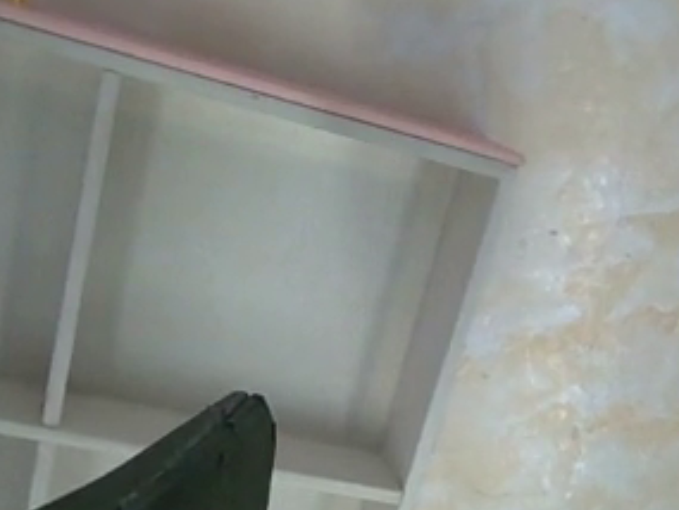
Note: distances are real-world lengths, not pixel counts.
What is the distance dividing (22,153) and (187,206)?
0.120 feet

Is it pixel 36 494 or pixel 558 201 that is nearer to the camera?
pixel 36 494

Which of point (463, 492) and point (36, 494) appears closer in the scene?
point (36, 494)

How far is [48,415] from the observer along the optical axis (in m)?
0.229

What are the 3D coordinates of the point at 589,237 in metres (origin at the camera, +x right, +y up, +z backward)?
(0.067, 0.005, -0.268)

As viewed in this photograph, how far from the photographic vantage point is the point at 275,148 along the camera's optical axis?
25.0cm

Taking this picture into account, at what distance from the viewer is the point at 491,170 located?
0.231 meters

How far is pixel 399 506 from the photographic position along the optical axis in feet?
0.814

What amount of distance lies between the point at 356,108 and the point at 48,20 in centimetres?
6.3

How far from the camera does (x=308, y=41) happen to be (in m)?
0.246

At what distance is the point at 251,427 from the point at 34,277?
0.121m

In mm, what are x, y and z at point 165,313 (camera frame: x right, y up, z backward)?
(-40, -14, -253)

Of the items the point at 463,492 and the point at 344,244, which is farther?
the point at 463,492

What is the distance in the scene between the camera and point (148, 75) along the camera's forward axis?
216 mm

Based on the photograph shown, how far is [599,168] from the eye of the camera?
26.4 cm

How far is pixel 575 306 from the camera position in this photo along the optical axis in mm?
272

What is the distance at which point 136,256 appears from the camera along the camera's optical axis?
249mm

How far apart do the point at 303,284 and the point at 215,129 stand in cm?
4.2

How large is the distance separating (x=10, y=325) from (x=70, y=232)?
2.5 centimetres

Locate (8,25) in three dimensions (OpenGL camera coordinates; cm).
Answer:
(-6.2, 4.4, -21.0)

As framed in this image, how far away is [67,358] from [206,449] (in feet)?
0.372
